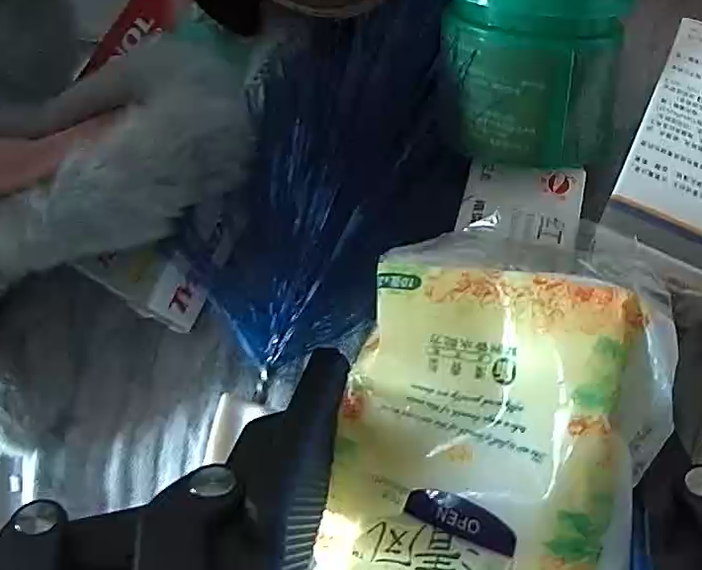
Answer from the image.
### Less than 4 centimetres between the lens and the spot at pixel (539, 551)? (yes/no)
no

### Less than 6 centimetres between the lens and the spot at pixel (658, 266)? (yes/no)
no

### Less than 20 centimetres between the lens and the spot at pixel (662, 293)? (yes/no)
yes

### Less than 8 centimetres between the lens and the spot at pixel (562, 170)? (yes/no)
no

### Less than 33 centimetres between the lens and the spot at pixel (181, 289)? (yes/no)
yes

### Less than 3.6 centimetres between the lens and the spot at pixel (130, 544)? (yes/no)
no

